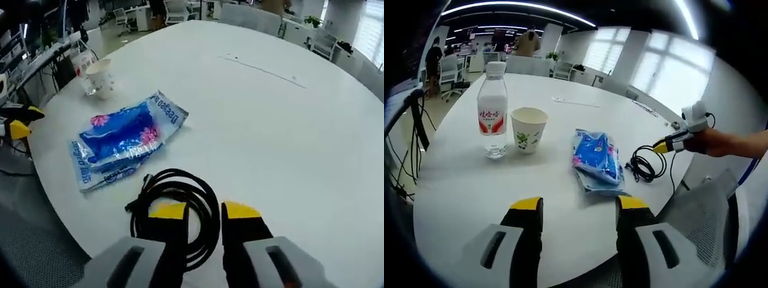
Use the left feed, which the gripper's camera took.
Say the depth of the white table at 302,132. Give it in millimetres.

245 millimetres.

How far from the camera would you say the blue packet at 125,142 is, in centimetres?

21.4 centimetres.

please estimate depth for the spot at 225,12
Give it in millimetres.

778 millimetres.

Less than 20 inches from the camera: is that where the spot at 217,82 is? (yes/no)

Yes.

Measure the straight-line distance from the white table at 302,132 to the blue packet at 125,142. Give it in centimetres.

32.0 centimetres.

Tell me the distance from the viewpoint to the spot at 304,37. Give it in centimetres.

174.2 centimetres.

